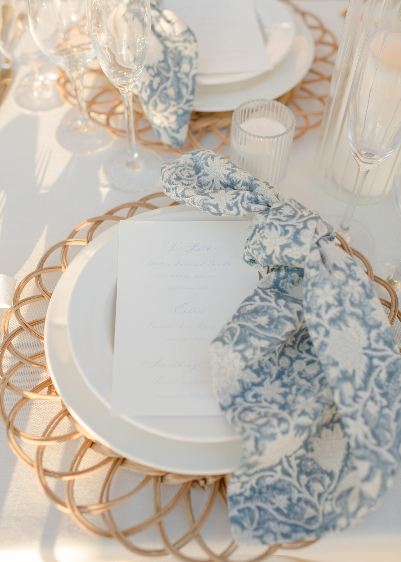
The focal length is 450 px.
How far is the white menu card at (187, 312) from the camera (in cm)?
50.0
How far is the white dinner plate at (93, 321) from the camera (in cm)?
41.3
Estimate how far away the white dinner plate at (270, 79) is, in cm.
78.1
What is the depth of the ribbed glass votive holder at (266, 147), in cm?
65.5
